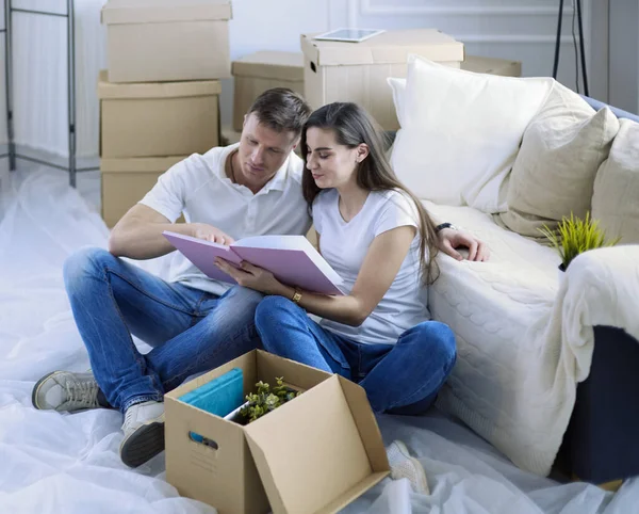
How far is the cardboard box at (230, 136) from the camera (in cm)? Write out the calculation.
Edges: (220, 133), (240, 133)
Real size ≈ 8.1 cm
Apparent size = 240 − 220 = 20 px
Focal length ≈ 880 px
Depth = focal length × real size / apparent size = 880 × 8.1 / 20 = 356.4 cm
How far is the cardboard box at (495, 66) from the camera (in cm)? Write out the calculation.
Edges: (461, 63), (521, 69)
Real size ≈ 22.1 cm
Apparent size = √((521 − 461)² + (69 − 63)²) = 60 px
Depth = focal length × real size / apparent size = 880 × 22.1 / 60 = 324.1 cm
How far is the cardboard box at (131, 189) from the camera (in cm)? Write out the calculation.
Edges: (109, 227), (183, 156)
Real size ≈ 39.8 cm
Apparent size = √((183 − 109)² + (227 − 156)²) = 103 px
Depth = focal length × real size / apparent size = 880 × 39.8 / 103 = 340.0 cm
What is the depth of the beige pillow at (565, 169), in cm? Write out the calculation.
Edges: (578, 94), (527, 236)
Real size ≈ 35.8 cm
Apparent size = √((578 − 527)² + (236 − 94)²) = 151 px
Depth = focal length × real size / apparent size = 880 × 35.8 / 151 = 208.6 cm
